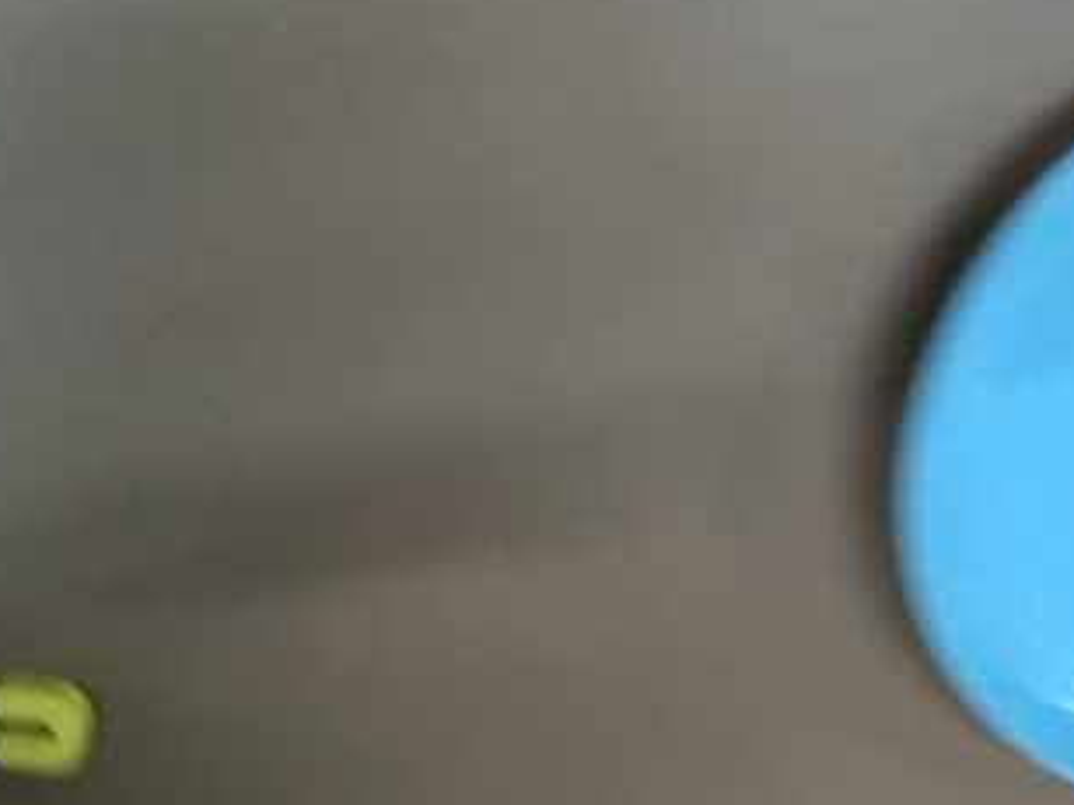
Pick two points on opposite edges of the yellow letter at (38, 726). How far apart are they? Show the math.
Real size ~ 2.7 cm
Opposite edges: (38, 673), (38, 775)
Size in the image = 775 - 673 = 102 px
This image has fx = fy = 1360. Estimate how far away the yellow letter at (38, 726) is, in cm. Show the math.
Depth = focal length * real size / size in the image = 1360 * 2.7 / 102 = 36.0 cm
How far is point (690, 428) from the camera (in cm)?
32.1
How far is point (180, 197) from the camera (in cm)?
29.9
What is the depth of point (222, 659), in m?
0.35
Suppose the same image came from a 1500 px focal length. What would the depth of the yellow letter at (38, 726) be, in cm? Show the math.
Depth = focal length * real size / size in the image = 1500 * 2.7 / 102 = 39.7 cm
